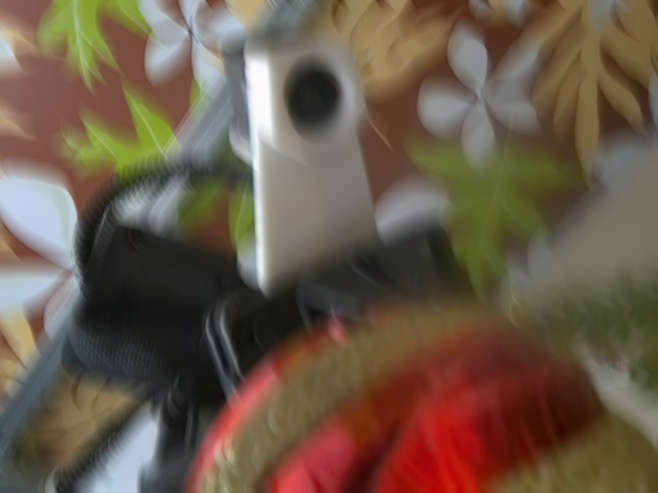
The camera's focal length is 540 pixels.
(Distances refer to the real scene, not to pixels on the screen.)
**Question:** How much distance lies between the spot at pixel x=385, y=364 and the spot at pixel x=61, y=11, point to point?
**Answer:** 51.8 centimetres.

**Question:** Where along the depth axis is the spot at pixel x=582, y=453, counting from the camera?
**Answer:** 6.1 centimetres.

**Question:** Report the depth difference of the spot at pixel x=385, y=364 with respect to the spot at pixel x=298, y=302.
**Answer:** -12.2 centimetres.

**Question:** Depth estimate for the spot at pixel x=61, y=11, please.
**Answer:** 48.9 centimetres.

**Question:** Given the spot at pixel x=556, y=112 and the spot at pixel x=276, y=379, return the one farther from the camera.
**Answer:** The spot at pixel x=556, y=112.

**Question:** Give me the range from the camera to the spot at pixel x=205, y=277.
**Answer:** 25.6 centimetres.

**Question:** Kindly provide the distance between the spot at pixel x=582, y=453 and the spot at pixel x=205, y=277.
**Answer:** 21.3 centimetres.

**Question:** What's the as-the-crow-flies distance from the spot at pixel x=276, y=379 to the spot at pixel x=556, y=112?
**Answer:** 61.0 centimetres.

